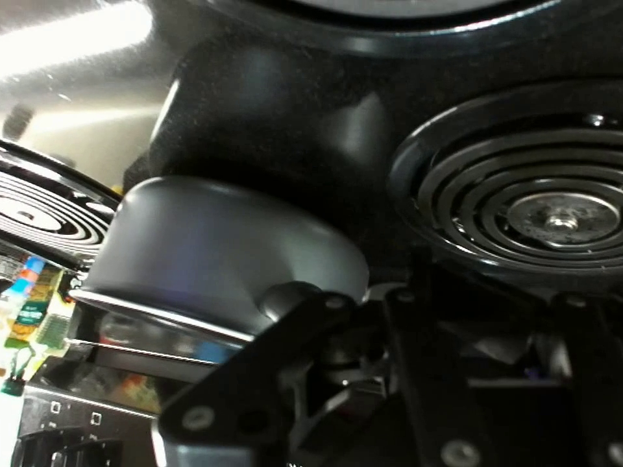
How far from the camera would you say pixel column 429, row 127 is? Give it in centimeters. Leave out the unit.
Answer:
21.4
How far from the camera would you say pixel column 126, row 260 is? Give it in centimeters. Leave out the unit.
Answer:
27.8
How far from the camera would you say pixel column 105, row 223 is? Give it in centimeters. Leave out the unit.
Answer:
43.0
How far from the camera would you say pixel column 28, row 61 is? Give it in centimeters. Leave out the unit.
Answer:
25.4
